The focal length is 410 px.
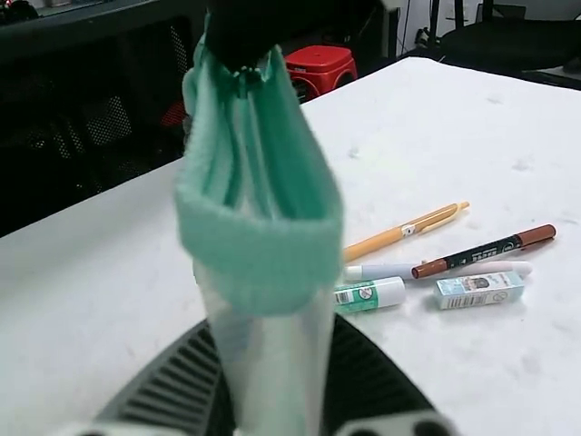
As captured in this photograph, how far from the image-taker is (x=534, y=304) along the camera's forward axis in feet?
0.94

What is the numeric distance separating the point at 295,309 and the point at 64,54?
0.45 meters

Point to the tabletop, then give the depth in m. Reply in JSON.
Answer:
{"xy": [473, 135], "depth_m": 0.469}

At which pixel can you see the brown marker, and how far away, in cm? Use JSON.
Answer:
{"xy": [484, 252], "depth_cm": 31.1}

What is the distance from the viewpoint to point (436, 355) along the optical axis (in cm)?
26.6

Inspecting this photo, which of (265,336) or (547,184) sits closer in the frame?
(265,336)

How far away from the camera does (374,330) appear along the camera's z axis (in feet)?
0.94

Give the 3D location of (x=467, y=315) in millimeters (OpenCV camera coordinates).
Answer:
(123, 65, 286)

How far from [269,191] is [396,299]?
0.21 meters

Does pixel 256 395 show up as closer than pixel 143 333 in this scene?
Yes

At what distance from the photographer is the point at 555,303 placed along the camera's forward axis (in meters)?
0.28

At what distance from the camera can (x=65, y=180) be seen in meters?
0.55

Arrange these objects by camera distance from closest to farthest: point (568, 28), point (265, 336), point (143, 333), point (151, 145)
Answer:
point (265, 336) < point (143, 333) < point (151, 145) < point (568, 28)

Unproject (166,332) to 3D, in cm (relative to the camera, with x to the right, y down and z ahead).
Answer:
(-9.3, 8.3, 30.7)

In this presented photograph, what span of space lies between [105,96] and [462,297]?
0.46m

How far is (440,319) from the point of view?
28.7cm

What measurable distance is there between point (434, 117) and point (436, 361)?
0.34m

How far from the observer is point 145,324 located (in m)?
0.32

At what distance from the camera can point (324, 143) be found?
0.50 meters
